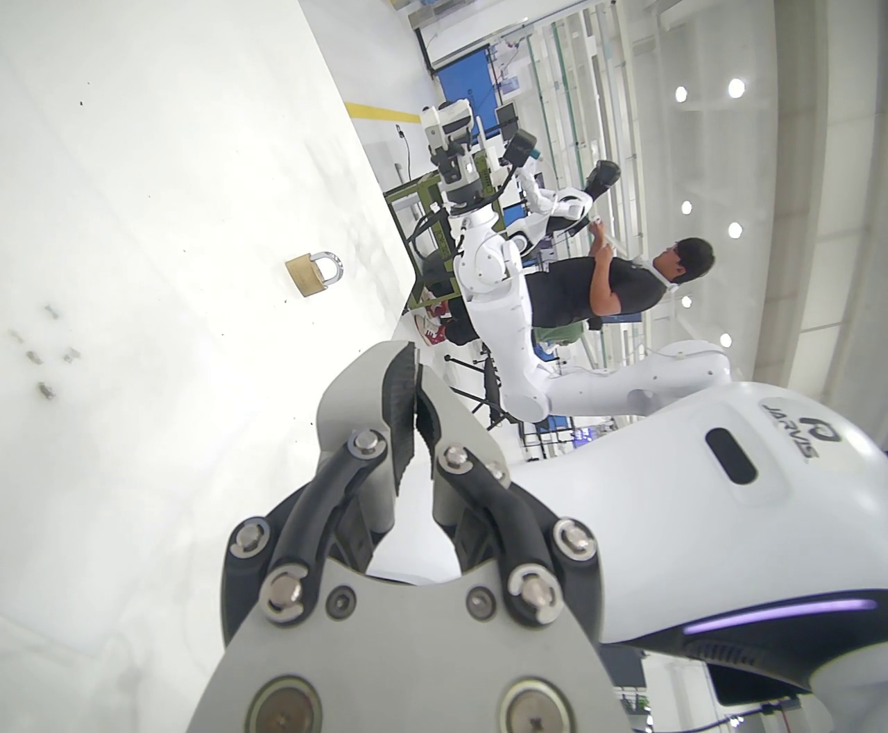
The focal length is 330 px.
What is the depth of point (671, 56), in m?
3.434
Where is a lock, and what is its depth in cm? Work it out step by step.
Pixel: (303, 268)
Edges: (309, 254), (324, 289)
Apparent size = sqrt((324 - 309)**2 + (289 - 254)**2) = 38 px
True size ~ 4.1 cm
Depth = focal length * true size / apparent size = 330 * 4.1 / 38 = 35.6 cm
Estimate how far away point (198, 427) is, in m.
0.245
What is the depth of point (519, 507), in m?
0.075
